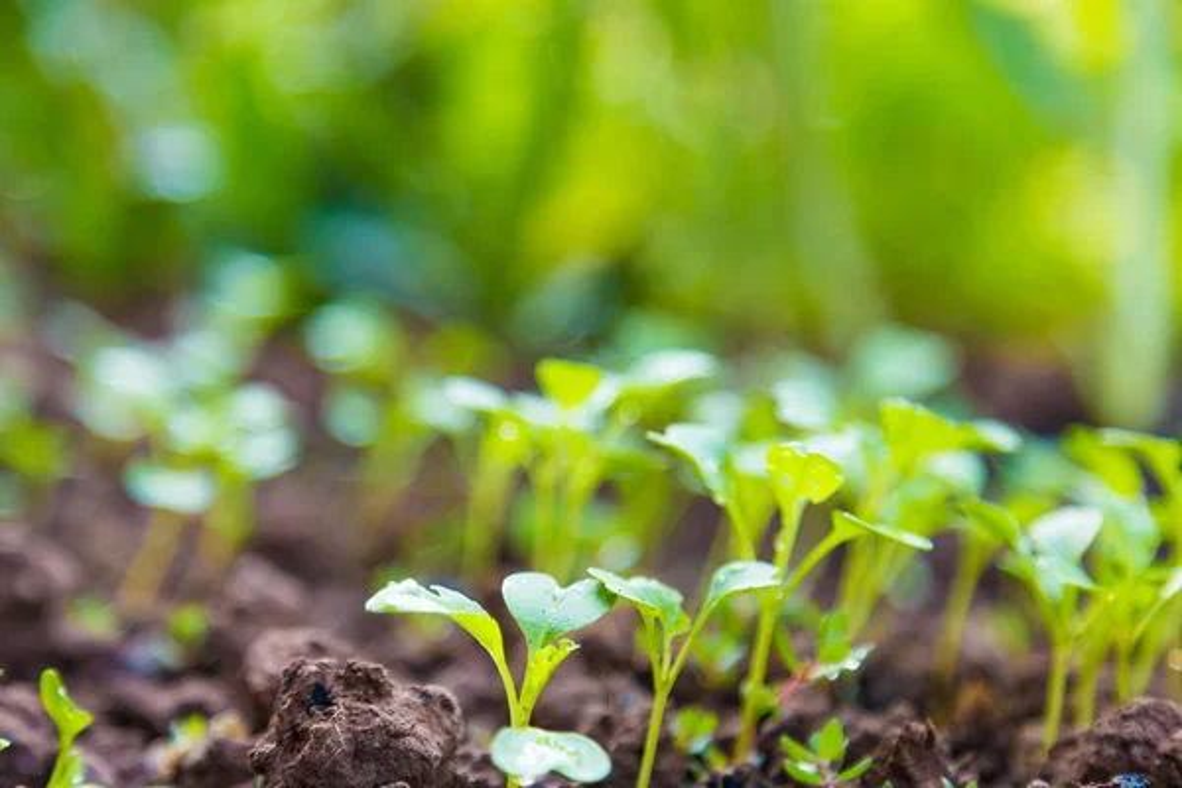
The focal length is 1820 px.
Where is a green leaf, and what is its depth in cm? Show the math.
Location: (444, 607)
Edges: (383, 590), (503, 641)
Span in pixels = sqrt((503 - 383)^2 + (641 - 590)^2) = 130 px
Physical span ≈ 1.8 cm
Depth = focal length * physical span / span in pixels = 1820 * 1.8 / 130 = 25.2 cm
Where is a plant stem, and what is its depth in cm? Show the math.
Location: (958, 607)
Edges: (944, 684), (972, 536)
Span in pixels = sqrt((972 - 944)^2 + (684 - 536)^2) = 151 px
Physical span ≈ 3.0 cm
Depth = focal length * physical span / span in pixels = 1820 * 3.0 / 151 = 36.2 cm
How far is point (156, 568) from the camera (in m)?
0.41
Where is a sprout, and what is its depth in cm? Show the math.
Location: (1056, 591)
Edges: (1049, 749), (1060, 509)
Span in pixels = sqrt((1060 - 1049)^2 + (749 - 509)^2) = 240 px
Physical span ≈ 3.8 cm
Depth = focal length * physical span / span in pixels = 1820 * 3.8 / 240 = 28.8 cm
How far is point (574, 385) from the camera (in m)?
0.32
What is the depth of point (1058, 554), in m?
0.29
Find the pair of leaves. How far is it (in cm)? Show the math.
Location: (670, 597)
Edges: (611, 591), (779, 580)
Span in pixels = sqrt((779 - 611)^2 + (591 - 580)^2) = 168 px
Physical span ≈ 2.5 cm
Depth = focal length * physical span / span in pixels = 1820 * 2.5 / 168 = 27.1 cm
